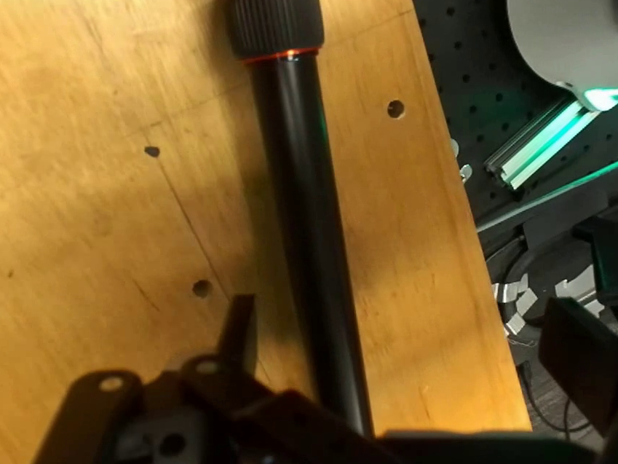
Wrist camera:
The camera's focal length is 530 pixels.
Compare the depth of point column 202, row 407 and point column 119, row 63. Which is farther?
Depth comparison of point column 202, row 407 and point column 119, row 63: the farther is point column 119, row 63.
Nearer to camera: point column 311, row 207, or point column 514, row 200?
Between point column 311, row 207 and point column 514, row 200, the one more in the foreground is point column 311, row 207.
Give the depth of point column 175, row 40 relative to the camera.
Point column 175, row 40 has a depth from the camera of 9.0 in.
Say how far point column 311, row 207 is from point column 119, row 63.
The distance from point column 311, row 207 to point column 119, row 63 is 4.0 in.
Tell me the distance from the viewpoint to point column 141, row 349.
From the lens, point column 141, row 349 is about 10.1 in away.
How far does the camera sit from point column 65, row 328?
Point column 65, row 328 appears at a camera distance of 9.6 in.
